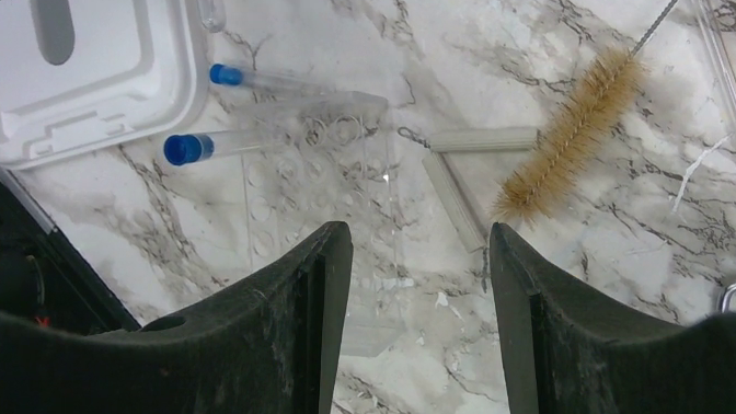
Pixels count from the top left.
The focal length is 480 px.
<question>If only the right half of the picture were kept, would the white lid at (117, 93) be cropped out?</question>
<answer>yes</answer>
<question>Suppose the image is cut in two down the middle and only the left piece is saved. Is the white lid in the saved piece?</question>
<answer>yes</answer>
<question>A shout from the camera bounces off each object. Which of the blue cap at (188, 148) or the white lid sends its echo back slower?</question>
<answer>the white lid</answer>
